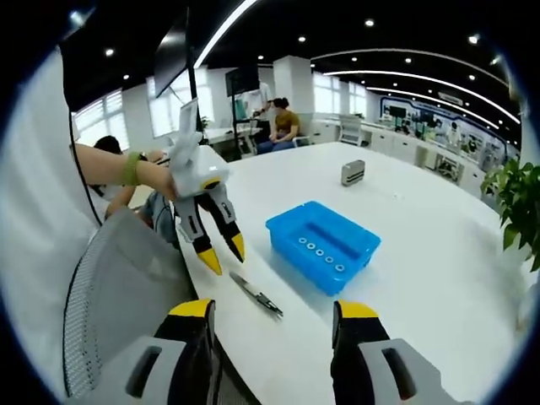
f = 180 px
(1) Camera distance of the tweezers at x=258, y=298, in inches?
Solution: The camera is 9.2 in from the tweezers at x=258, y=298.
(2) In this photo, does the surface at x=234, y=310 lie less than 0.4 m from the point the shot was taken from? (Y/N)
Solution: Y
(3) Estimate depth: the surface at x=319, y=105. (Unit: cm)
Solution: The camera is 434.2 cm from the surface at x=319, y=105.
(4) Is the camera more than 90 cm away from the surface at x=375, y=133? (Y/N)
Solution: Y
